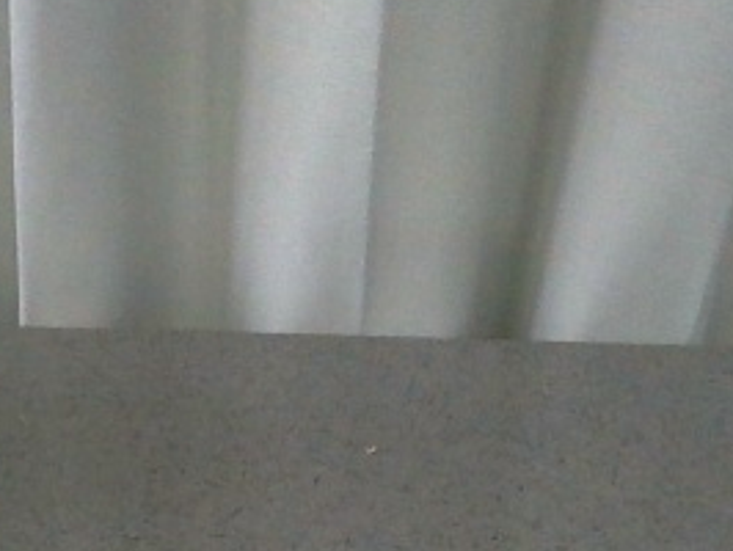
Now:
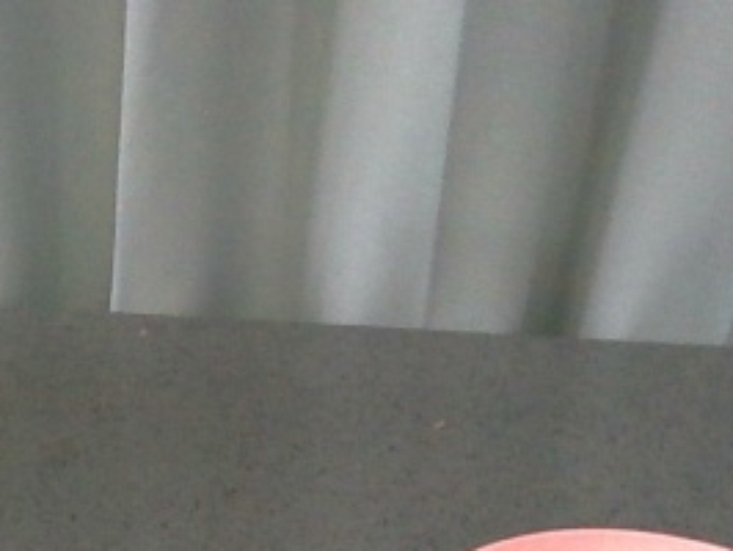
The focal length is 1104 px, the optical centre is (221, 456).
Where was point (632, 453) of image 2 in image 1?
[583, 477]
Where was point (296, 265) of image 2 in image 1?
[219, 269]
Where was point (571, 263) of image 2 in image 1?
[519, 258]
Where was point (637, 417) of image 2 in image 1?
[590, 433]
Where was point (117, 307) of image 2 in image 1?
[25, 319]
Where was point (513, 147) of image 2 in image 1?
[449, 135]
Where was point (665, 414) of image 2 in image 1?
[621, 429]
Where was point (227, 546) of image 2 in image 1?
out of view
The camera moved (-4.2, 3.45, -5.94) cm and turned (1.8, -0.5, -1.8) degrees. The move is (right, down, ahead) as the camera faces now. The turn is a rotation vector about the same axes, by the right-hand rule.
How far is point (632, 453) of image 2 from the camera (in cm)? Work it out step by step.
Same point in image 1: (583, 477)
Lens distortion: small
Without the rotation = (583, 477) rotated by (-1.8, 0.5, 1.8) degrees = (593, 523)
Parallax in y = 523 - 453 = 70 px
Pixels from centre = 523 - 456 = 67 px
Depth = (focal length · move down - pixels from centre · move ahead) / parallax = (1104 · 3.45 - 67 · (-5.94)) / 70 = (3808.8 - (-397.98)) / 70 = 4206.78 / 70 = 60.1 cm
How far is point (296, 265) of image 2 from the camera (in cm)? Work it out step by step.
Same point in image 1: (219, 269)
Lens distortion: small
Without the rotation = (219, 269) rotated by (-1.8, 0.5, 1.8) degrees = (234, 305)
Parallax in x = 234 - 296 = -62 px
Pixels from centre = 234 - 221 = 13 px
Depth = (focal length · move right - pixels from centre · move ahead) / parallax = (1104 · (-4.2) - 13 · (-5.94)) / (-62) = (-4636.8 - (-77.22)) / (-62) = -4559.58 / (-62) = 73.5 cm
